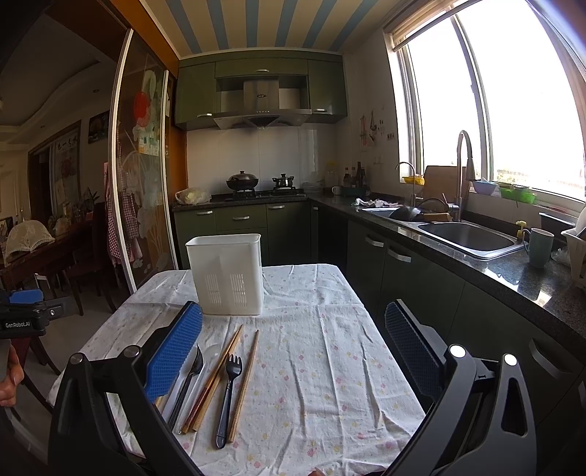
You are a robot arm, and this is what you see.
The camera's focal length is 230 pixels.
is the point at (294, 347) closer than 0.6ft to the camera
=> Nope
Could you estimate how far the point at (325, 240) is from the camera?
=> Its depth is about 5.6ft.
From this vantage point, how far off is the point at (265, 61)?
=> That's 5.8ft.
Let me know the depth of the point at (303, 206).
=> The camera is 6.8ft from the point at (303, 206).
Does the gap between the lens and the point at (362, 171) exceed 10ft?
=> Nope
